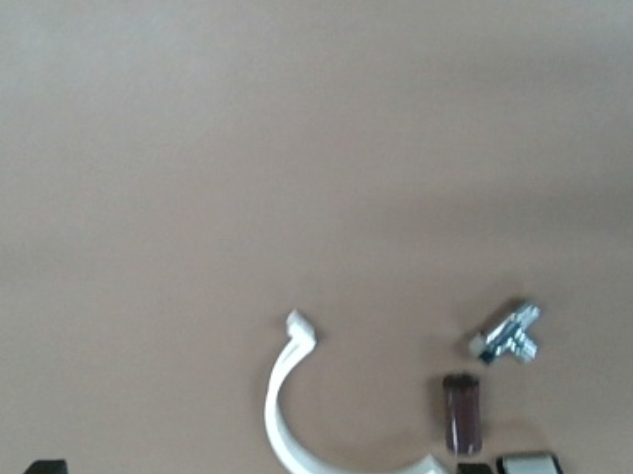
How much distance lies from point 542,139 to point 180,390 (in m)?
0.352

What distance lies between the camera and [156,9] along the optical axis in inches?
18.43

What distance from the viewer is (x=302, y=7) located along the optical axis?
0.465m

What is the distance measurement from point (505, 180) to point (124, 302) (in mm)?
315

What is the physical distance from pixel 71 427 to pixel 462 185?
39.1 cm

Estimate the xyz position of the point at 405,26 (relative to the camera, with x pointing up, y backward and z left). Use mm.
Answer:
(148, -465, -62)

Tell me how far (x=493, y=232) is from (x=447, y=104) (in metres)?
0.104

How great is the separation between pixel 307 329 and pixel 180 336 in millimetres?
106

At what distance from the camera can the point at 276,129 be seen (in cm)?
48.9

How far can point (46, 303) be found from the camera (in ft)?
1.756

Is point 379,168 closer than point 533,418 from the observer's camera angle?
Yes

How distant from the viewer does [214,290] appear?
0.526 metres

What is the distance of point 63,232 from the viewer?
20.36 inches

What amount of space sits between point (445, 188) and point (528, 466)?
245 mm

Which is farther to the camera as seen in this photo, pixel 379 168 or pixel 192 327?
pixel 192 327

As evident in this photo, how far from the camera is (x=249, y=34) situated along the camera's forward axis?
47.1 centimetres

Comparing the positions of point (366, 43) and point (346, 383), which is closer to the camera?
point (366, 43)

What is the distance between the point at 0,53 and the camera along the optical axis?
0.481 meters

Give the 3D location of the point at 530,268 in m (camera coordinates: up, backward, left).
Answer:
(-0.024, -0.509, -0.165)

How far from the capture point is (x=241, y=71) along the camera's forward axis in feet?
1.569

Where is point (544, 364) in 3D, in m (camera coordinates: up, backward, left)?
(-0.104, -0.531, -0.184)
